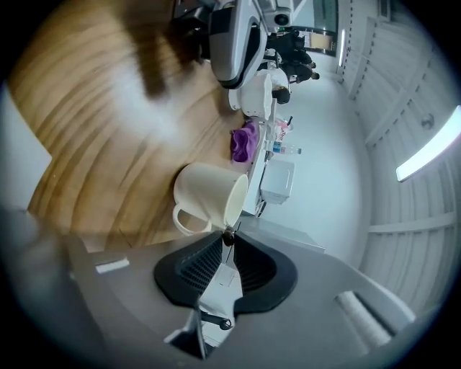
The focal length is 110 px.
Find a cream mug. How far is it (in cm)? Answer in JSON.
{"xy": [210, 205], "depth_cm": 12.0}
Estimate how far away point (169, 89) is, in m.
0.099
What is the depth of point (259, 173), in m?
0.728
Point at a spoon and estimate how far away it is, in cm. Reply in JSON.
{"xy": [227, 236], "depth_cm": 10.5}
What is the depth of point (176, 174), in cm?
15.0
